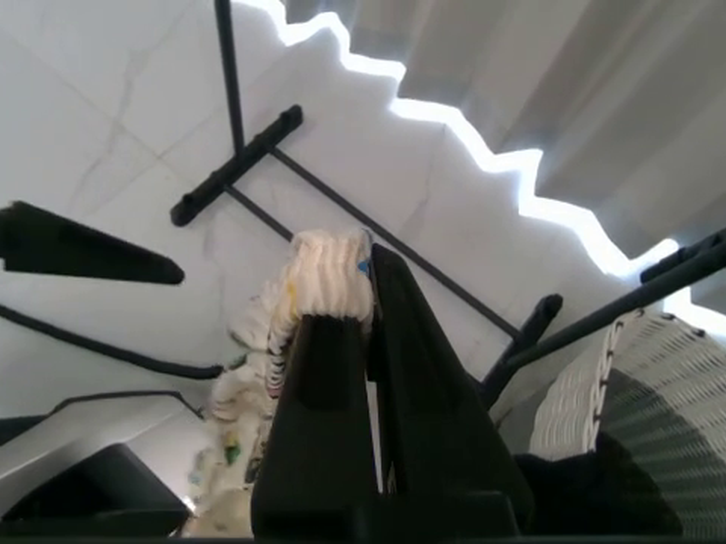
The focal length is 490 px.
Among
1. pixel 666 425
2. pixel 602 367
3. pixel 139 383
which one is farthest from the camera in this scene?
pixel 139 383

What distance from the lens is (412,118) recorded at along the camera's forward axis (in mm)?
1223

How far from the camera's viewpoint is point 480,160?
1207mm

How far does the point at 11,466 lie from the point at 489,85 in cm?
115.6

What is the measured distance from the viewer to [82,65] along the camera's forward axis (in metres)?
1.122

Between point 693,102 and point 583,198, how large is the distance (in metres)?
0.298

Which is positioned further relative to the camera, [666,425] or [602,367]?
[666,425]

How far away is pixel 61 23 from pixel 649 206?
146.6 cm

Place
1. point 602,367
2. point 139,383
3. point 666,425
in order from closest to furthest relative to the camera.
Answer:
1. point 602,367
2. point 666,425
3. point 139,383

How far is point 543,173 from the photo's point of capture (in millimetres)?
1209

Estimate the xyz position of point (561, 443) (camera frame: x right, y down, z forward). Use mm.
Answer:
(210, 184, 543)

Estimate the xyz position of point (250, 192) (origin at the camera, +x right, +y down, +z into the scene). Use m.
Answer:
(-0.255, -0.178, 1.077)

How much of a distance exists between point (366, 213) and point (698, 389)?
67.4 centimetres

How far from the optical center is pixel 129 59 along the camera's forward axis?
115.3cm

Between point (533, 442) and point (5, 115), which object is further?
point (5, 115)

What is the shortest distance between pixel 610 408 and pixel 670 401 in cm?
10.3

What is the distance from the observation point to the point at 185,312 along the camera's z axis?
0.949 meters

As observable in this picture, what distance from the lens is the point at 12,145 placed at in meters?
1.006

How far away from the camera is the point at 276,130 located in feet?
3.668

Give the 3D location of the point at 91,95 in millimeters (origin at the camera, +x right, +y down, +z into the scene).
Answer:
(-644, -418, 1096)

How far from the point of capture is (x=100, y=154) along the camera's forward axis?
104.3cm

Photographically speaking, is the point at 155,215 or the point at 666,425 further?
the point at 155,215

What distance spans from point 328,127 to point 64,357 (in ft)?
2.503
